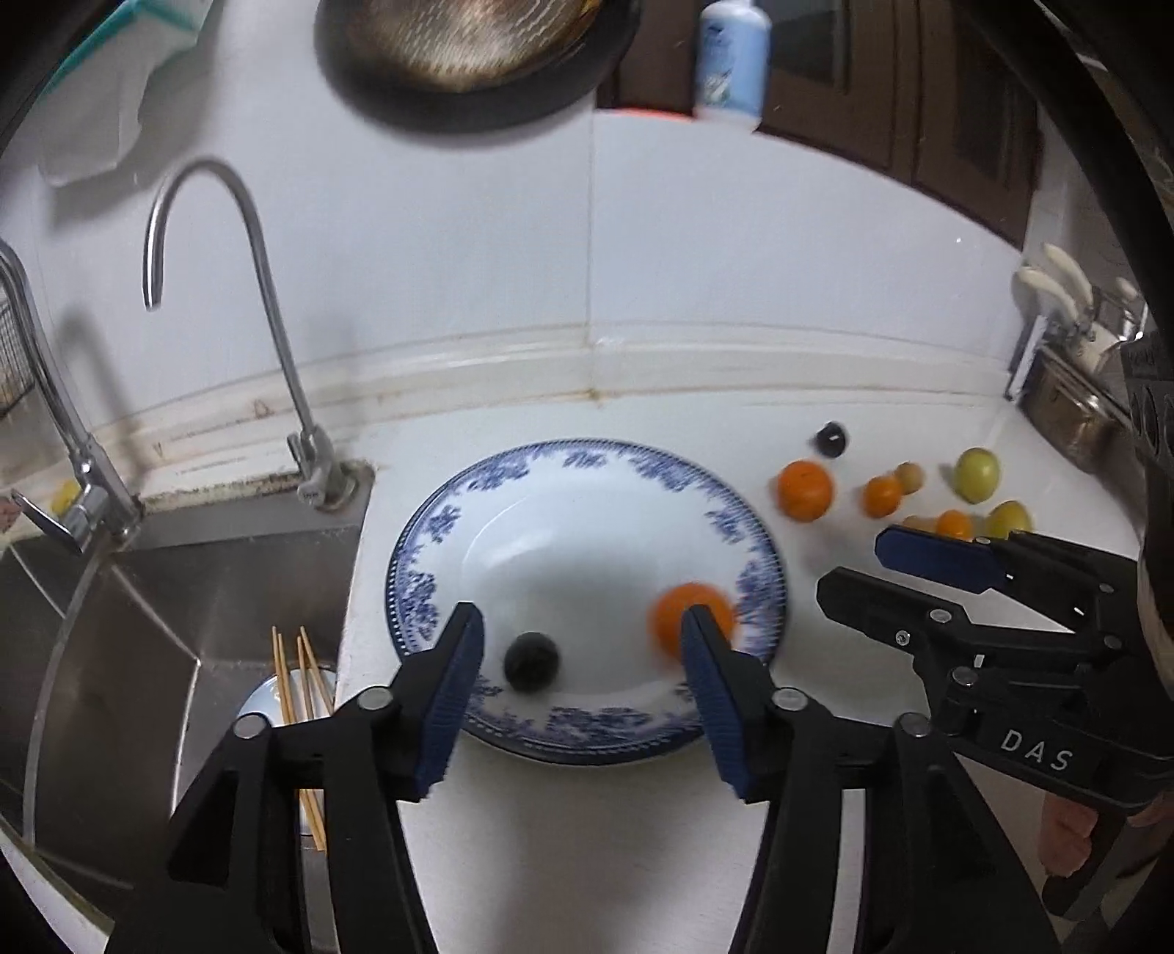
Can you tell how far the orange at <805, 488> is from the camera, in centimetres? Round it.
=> ~26 cm
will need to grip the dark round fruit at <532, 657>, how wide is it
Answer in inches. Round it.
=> ~1 in
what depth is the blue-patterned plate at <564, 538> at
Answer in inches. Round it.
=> ~10 in
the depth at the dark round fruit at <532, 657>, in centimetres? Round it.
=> ~19 cm
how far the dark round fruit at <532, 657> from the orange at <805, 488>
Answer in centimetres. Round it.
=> ~20 cm
